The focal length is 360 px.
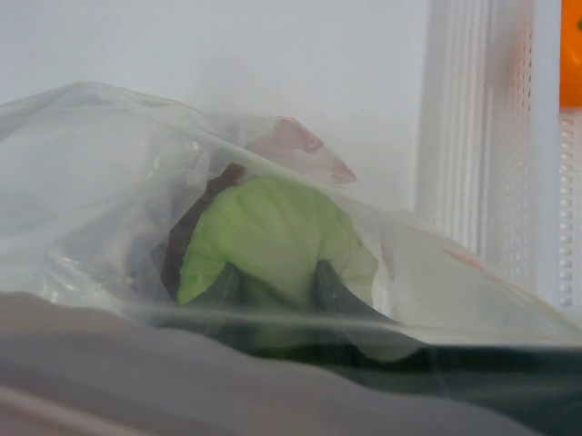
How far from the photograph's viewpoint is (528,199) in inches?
7.24

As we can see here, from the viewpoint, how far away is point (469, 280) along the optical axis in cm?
27.1

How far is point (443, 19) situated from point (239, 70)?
184 millimetres

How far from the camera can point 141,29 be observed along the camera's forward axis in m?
0.32

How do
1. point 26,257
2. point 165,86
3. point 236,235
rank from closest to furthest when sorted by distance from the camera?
point 236,235, point 26,257, point 165,86

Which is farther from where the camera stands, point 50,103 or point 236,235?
point 50,103

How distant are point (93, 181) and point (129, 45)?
13.1 centimetres

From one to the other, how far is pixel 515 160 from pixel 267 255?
0.25m

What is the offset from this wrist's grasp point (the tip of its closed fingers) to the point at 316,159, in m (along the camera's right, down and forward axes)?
(0.024, -0.070, 0.140)

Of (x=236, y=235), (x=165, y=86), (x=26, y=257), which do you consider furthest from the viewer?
(x=165, y=86)

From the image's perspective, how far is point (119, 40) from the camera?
314mm

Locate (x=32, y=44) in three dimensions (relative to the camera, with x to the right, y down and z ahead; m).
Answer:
(-0.231, -0.159, 0.315)

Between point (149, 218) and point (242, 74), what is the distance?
5.70 inches

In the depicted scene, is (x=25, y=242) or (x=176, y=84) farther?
(x=176, y=84)

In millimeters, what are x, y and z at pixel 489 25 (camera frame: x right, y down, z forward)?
(173, -170, 306)

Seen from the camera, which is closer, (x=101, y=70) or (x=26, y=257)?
(x=26, y=257)

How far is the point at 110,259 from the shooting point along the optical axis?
26.7 centimetres

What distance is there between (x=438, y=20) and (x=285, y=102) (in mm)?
154

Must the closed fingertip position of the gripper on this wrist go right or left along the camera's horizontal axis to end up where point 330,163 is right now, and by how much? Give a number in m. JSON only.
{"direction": "right", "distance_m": 0.036}

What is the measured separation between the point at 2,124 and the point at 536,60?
361 mm

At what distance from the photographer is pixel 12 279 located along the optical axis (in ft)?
0.86

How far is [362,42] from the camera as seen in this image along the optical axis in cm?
30.7

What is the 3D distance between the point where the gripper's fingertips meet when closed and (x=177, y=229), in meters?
0.15

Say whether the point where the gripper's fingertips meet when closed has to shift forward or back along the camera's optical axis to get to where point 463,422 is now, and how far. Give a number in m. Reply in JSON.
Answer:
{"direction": "back", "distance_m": 0.119}

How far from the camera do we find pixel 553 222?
17.4 centimetres

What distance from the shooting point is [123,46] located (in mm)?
312

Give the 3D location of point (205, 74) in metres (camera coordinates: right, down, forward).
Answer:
(-0.074, -0.127, 0.306)
